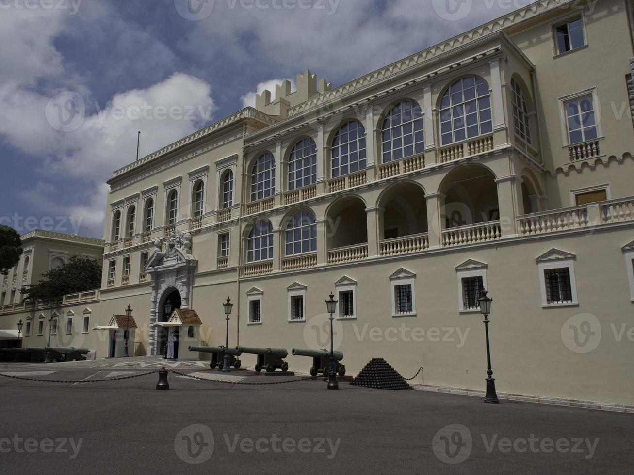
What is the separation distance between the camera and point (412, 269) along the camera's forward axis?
19922mm

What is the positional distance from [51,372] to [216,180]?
1376 cm

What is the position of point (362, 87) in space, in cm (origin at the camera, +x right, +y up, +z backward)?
(211, 704, -2395)

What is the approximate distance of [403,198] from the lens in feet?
77.8

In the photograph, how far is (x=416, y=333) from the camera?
763 inches

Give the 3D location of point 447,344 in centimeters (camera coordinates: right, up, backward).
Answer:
(471, -385, -1842)

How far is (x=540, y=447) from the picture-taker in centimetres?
811

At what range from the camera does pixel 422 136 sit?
20.9 m

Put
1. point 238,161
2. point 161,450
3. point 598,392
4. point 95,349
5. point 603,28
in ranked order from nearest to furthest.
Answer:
point 161,450 < point 598,392 < point 603,28 < point 238,161 < point 95,349

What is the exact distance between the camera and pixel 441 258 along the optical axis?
19.1 meters

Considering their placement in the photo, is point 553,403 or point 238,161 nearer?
point 553,403

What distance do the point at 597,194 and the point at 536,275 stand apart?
14.2 ft

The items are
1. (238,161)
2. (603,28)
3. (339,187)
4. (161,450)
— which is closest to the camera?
(161,450)

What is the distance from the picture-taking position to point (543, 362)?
16.1 metres

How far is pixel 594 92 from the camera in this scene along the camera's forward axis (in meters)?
18.6

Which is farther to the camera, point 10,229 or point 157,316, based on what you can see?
point 10,229

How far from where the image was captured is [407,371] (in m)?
19.5

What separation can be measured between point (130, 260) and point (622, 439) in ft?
107

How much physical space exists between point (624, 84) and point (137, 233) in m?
29.9

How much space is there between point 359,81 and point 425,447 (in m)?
19.9

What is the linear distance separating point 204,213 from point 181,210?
8.35ft

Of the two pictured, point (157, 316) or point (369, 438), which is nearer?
point (369, 438)

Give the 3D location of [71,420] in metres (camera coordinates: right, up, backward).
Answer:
(-4.54, -3.39, -9.47)
